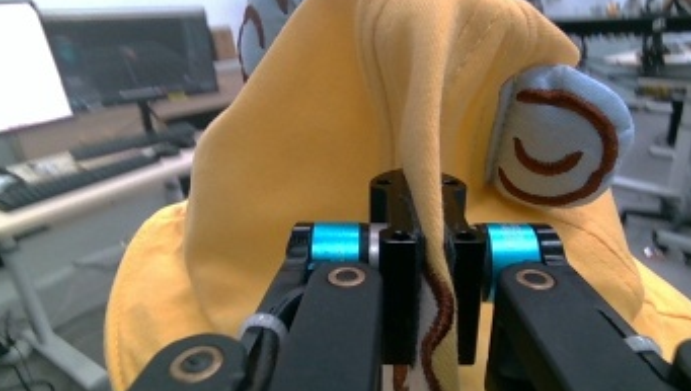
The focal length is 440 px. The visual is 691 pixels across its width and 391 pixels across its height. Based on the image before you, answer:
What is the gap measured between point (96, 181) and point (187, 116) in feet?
4.220

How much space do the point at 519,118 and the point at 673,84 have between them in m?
1.998

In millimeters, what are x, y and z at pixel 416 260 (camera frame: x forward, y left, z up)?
(82, -13, -12)

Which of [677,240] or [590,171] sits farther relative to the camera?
[677,240]

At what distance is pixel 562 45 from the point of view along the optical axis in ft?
0.417

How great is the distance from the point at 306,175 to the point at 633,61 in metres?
2.257

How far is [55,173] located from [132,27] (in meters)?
0.600

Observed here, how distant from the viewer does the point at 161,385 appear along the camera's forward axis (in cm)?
5.3

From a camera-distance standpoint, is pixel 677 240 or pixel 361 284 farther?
pixel 677 240

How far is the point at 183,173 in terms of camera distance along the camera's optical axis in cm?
144.3

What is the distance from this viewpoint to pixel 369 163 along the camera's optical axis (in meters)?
0.146

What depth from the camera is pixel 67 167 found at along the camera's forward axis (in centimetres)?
149.7

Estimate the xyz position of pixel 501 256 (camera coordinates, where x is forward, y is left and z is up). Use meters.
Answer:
(0.081, -0.029, -0.011)

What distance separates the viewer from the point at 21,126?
4.588 ft

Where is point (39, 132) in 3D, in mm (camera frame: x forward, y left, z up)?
(2100, 1410, 291)

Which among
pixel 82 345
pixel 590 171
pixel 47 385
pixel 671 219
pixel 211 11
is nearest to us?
pixel 590 171

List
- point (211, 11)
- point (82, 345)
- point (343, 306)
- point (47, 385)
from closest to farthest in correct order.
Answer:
point (343, 306) → point (47, 385) → point (82, 345) → point (211, 11)

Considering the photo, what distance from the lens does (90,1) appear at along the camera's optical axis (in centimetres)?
256.7

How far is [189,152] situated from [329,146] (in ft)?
5.086

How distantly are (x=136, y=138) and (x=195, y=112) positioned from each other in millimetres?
894

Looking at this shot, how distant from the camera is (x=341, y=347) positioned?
0.058 m

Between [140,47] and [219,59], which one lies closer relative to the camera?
[140,47]

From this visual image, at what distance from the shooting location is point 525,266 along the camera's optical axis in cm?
7.6
